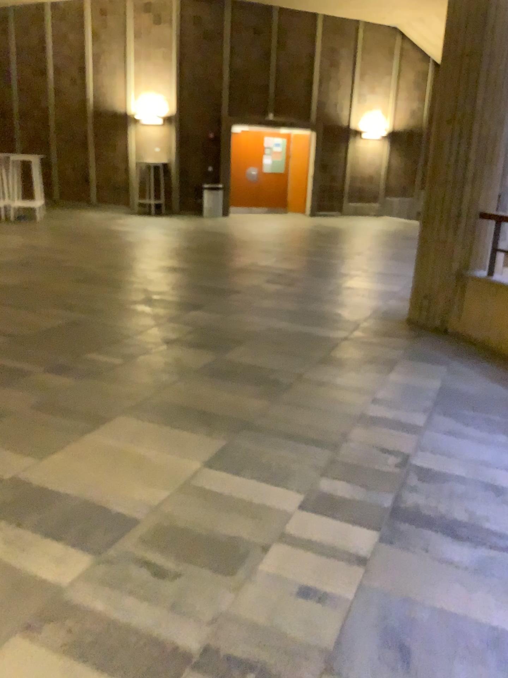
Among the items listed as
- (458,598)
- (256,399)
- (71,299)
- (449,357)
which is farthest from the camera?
(71,299)

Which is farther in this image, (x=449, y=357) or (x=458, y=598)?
(x=449, y=357)

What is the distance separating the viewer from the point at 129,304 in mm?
4773

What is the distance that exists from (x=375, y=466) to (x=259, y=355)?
57.4 inches

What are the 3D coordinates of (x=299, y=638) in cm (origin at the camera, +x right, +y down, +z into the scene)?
(12, 80, 149)

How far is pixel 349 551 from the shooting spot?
1.82 metres

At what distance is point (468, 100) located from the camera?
402cm

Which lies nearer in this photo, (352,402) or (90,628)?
(90,628)

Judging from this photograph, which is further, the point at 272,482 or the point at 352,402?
the point at 352,402

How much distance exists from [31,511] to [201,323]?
2.47m

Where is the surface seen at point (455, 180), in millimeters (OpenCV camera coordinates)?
(1492, -1117, 4195)

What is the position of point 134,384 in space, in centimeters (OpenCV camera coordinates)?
(-65, 29, 315)

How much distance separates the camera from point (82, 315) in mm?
4434

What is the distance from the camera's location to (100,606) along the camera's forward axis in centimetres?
156

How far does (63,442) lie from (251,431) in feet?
2.75

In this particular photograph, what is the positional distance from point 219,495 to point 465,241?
3.02 metres

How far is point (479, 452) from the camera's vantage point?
2516mm

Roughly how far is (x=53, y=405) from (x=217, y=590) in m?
1.55

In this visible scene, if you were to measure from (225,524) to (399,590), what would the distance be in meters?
0.60

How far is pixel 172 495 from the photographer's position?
2.10 metres

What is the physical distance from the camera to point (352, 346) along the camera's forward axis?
3895mm

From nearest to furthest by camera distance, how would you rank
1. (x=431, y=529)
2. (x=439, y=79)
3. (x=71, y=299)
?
1. (x=431, y=529)
2. (x=439, y=79)
3. (x=71, y=299)

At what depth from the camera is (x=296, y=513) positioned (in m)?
2.01
